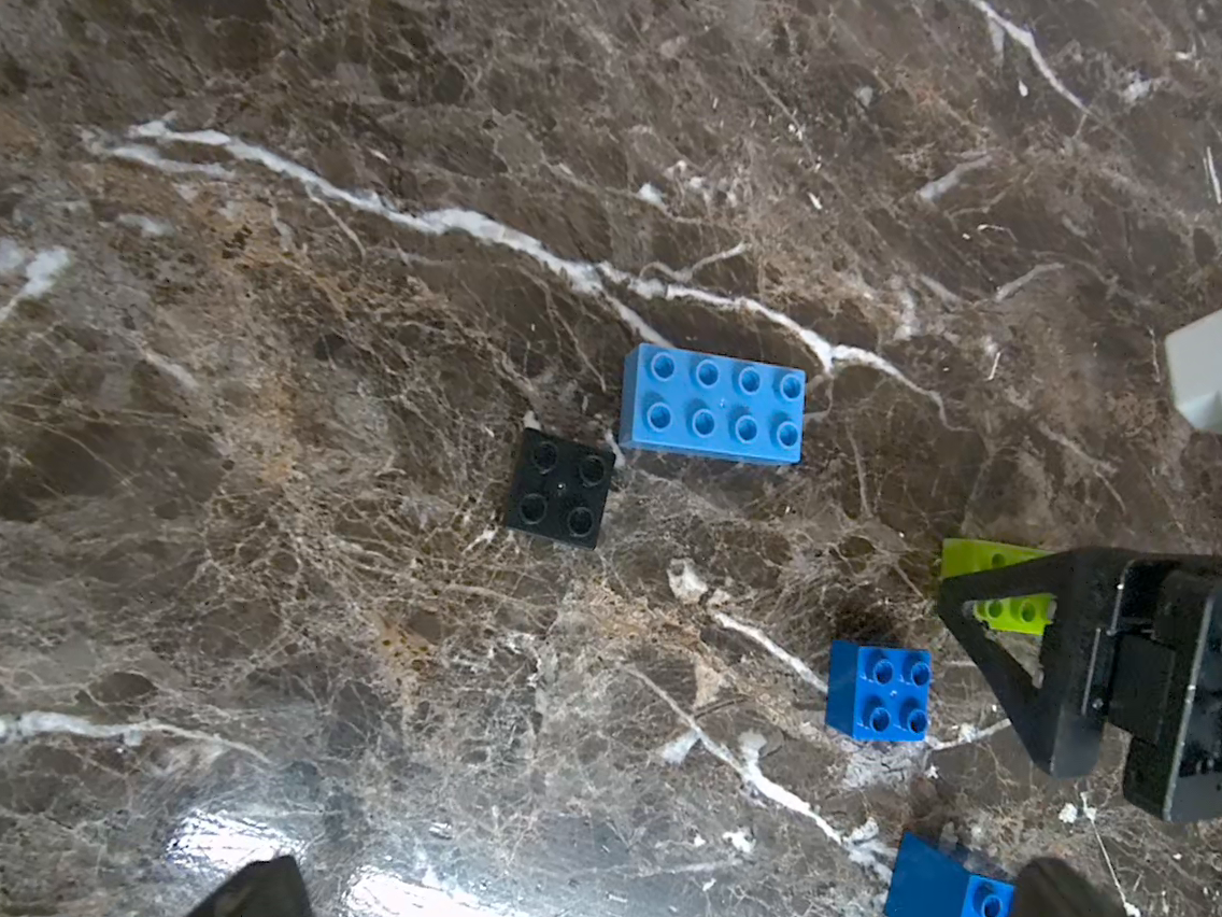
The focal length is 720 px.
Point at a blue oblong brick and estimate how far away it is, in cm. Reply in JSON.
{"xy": [713, 403], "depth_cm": 25.3}
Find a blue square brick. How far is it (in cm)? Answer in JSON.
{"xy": [879, 690], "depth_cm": 26.7}
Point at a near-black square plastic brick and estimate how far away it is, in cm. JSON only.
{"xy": [558, 487], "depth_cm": 23.5}
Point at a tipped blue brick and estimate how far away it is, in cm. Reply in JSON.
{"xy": [952, 905], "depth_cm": 25.7}
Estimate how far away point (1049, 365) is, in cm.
32.2
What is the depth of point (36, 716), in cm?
20.8
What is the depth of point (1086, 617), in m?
0.212
